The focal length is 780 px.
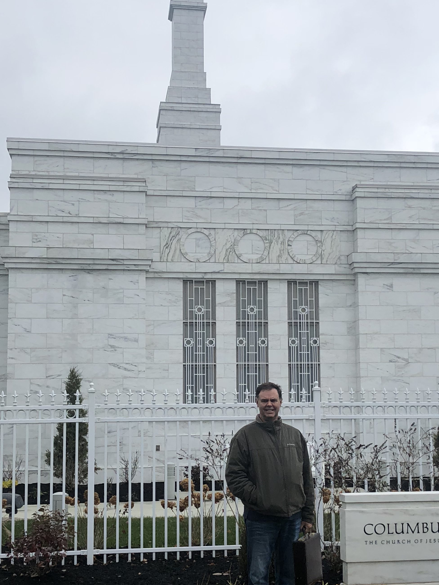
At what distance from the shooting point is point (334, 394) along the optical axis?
57.3ft

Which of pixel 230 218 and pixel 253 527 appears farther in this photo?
pixel 230 218

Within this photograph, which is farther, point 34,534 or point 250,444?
point 34,534

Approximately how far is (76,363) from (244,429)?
11210 millimetres

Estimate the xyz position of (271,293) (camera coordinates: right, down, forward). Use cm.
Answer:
(121, 3, 1790)

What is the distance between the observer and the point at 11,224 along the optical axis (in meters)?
17.4

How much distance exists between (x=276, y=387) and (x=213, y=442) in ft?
21.5

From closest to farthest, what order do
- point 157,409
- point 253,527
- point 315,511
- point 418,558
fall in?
point 253,527 → point 418,558 → point 315,511 → point 157,409

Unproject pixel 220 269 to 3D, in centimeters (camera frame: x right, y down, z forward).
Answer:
(3, -53, 1776)

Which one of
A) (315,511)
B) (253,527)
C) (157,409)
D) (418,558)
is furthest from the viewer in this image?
(157,409)

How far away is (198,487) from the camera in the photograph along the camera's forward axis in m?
14.3

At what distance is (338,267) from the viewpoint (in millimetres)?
18044

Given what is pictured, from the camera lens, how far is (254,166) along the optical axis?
60.7ft

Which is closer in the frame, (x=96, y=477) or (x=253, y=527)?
(x=253, y=527)

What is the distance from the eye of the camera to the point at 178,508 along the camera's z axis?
32.2 feet

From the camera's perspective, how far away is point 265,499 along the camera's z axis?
5992 millimetres

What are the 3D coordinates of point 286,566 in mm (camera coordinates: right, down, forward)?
(534, 2198, 6149)

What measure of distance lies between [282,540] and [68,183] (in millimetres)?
12945

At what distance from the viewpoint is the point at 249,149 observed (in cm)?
1851

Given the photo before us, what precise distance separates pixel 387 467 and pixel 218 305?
7384 millimetres

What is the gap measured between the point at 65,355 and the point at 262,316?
14.6 feet

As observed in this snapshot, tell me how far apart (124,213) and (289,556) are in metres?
12.5

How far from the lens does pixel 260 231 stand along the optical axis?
18.1m
